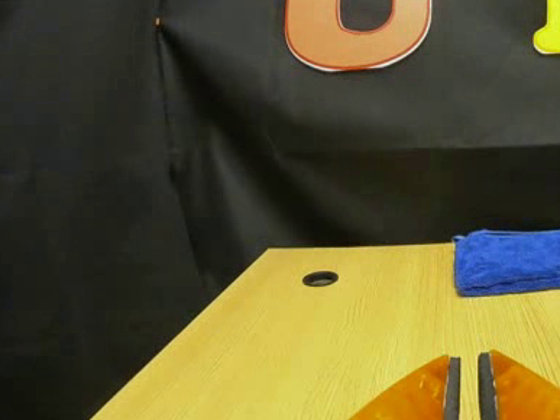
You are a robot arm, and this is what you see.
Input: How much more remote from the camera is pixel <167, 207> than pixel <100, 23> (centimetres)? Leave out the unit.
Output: 13
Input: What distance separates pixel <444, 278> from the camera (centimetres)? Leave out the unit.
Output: 58
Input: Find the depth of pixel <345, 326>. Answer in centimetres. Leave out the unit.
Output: 50
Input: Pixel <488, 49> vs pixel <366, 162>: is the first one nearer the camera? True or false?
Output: True.
